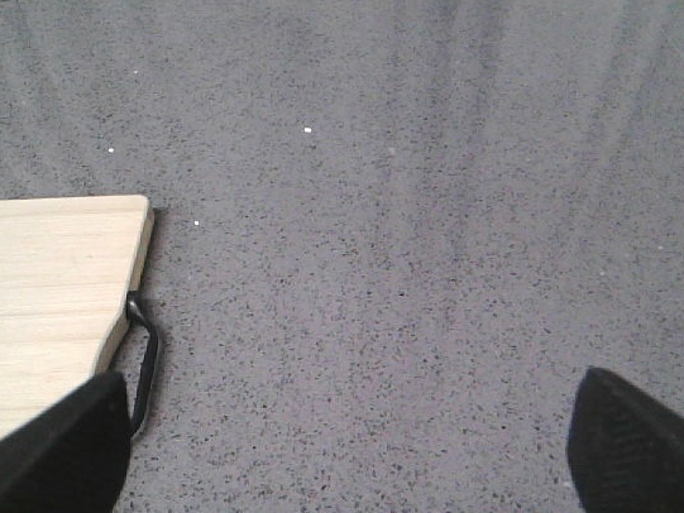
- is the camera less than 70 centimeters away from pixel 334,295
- yes
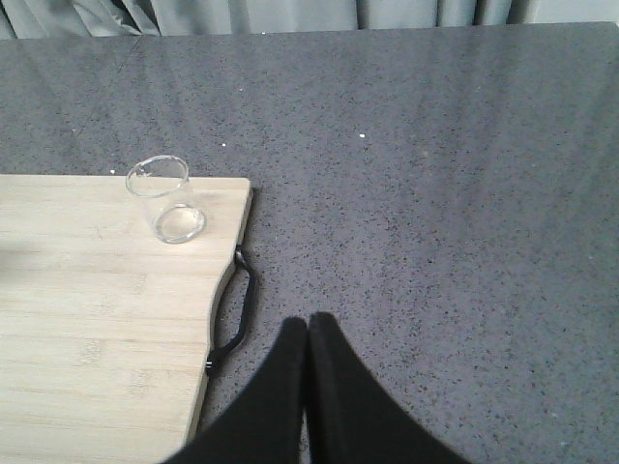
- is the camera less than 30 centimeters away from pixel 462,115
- no
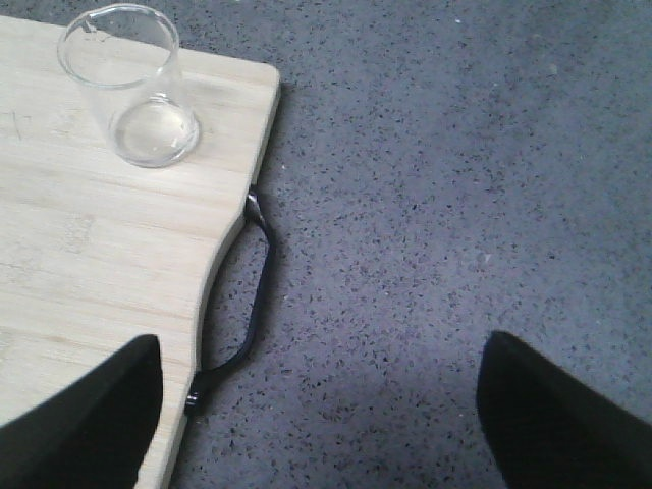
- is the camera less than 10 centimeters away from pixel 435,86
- no
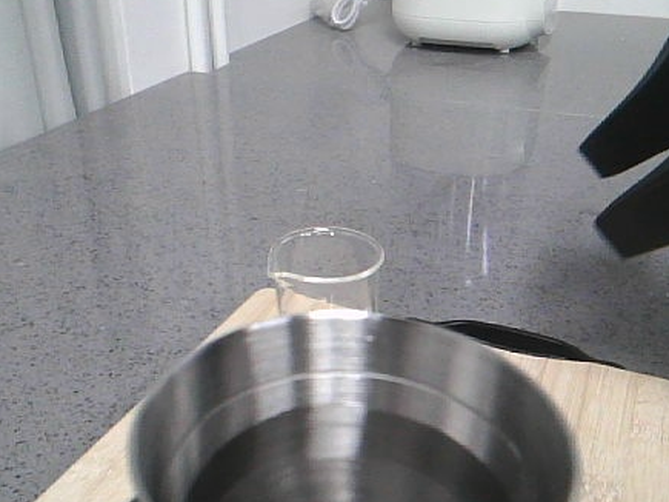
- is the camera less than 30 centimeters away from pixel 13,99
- no
